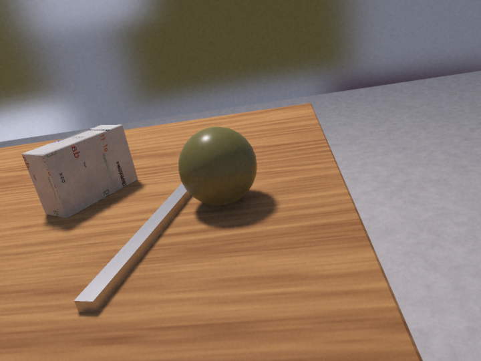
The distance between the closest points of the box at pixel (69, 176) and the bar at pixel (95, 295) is 7 cm.
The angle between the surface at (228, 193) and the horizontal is 65°.
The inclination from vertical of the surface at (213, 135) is 68°.
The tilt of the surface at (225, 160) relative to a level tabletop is 65°.
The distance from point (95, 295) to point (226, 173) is 12 cm.
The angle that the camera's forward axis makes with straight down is 68°.
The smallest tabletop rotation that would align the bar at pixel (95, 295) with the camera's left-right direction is 76°.
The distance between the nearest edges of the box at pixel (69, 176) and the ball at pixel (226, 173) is 10 cm.
